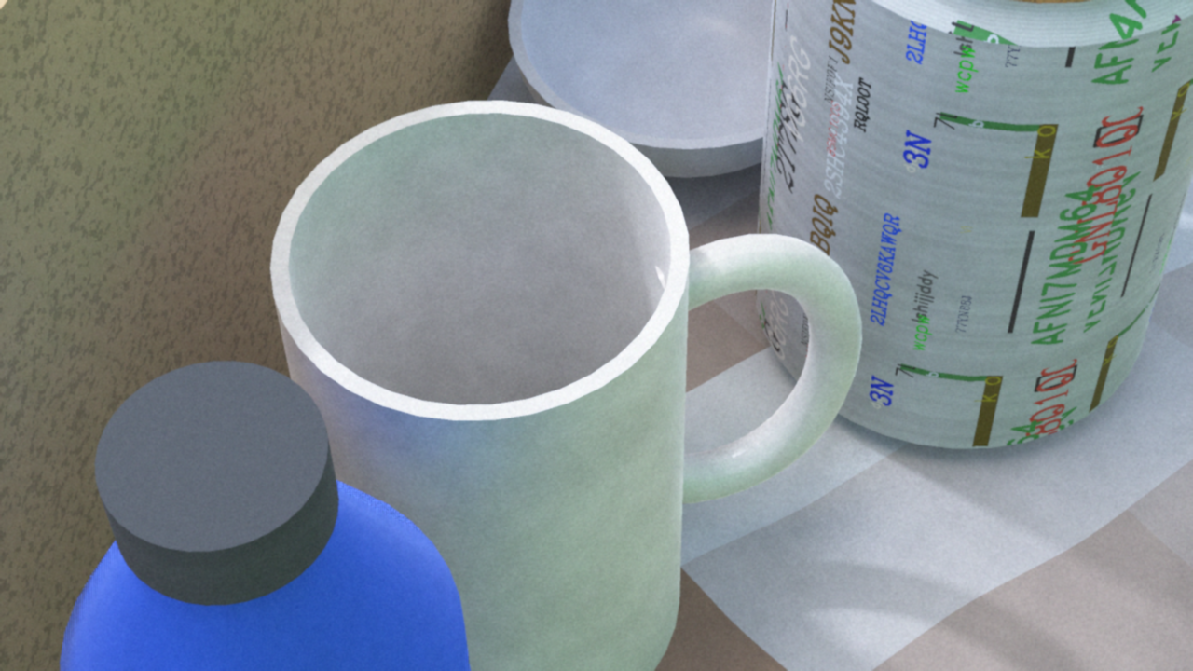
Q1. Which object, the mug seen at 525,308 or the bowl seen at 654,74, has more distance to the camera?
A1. bowl

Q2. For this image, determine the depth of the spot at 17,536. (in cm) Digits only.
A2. 36.9

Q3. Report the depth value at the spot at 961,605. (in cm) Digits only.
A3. 44.9

